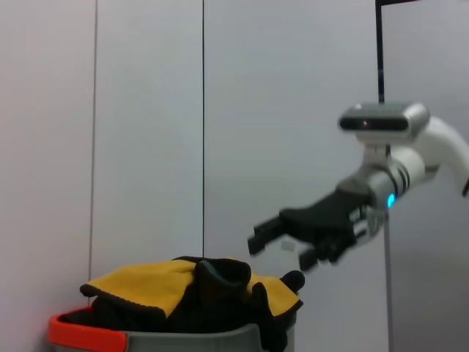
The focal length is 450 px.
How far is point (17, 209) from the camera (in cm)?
52.6
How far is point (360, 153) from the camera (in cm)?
92.3
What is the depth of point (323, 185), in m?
0.931
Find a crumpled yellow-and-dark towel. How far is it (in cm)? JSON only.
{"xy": [192, 295], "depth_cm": 57.3}
